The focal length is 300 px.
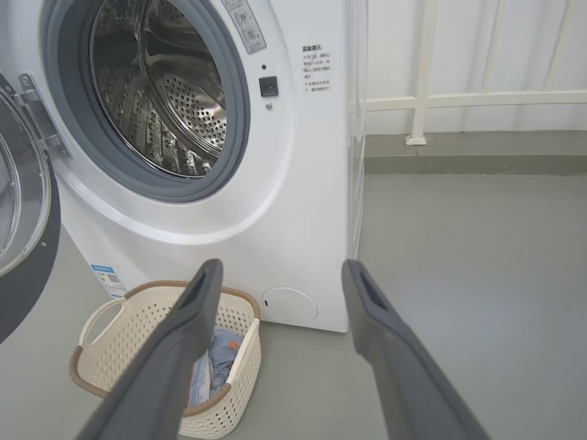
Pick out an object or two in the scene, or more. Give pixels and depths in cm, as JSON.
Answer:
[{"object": "basket", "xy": [125, 342], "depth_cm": 52.5}, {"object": "white railing", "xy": [493, 97], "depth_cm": 98.9}, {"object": "raised kerb", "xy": [493, 162], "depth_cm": 99.0}]

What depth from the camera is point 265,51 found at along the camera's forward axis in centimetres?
33.1

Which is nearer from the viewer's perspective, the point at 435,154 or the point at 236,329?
the point at 236,329

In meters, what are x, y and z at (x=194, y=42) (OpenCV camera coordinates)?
(-0.203, -0.365, 0.601)

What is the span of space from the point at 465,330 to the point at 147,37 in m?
0.831

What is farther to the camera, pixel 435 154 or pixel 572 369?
pixel 435 154

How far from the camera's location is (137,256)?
573 millimetres

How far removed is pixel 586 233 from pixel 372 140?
0.677 metres

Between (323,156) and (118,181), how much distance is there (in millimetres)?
361

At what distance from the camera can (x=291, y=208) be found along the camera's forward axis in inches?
16.68

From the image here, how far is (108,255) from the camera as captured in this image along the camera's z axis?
1.958 feet

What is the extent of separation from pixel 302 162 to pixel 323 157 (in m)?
0.027

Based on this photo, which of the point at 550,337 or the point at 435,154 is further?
the point at 435,154

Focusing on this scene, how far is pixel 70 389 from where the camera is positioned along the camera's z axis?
529 mm

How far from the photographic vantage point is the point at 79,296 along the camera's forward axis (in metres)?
0.741

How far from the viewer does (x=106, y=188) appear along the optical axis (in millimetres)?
510

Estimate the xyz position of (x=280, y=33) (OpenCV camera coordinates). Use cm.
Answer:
(-1.4, -19.5, 31.2)

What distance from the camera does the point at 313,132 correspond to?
355 millimetres
